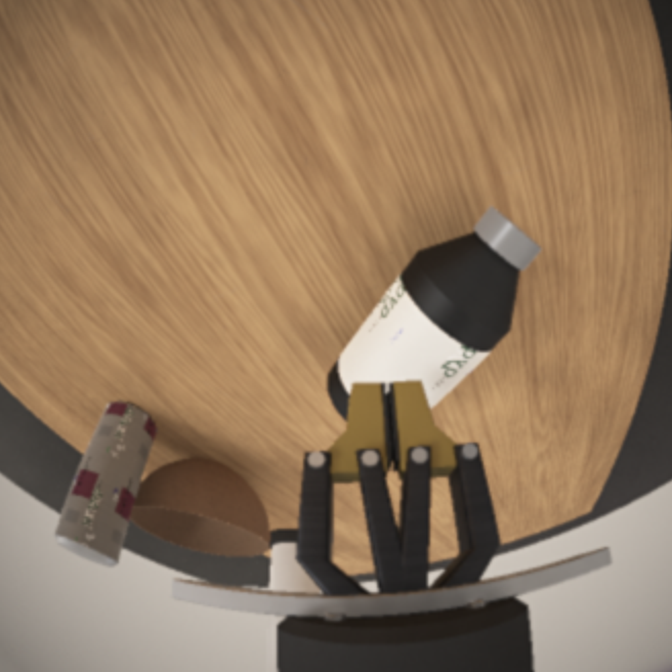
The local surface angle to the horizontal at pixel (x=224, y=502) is 81°.
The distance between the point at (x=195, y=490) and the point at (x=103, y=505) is 79 mm.
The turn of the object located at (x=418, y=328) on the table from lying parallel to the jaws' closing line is 59°.
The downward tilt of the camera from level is 50°.
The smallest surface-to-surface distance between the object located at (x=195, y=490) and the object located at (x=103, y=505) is 7 mm.
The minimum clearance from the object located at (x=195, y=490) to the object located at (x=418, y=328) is 151 mm.
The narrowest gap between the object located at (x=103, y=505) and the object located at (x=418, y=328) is 174 mm.
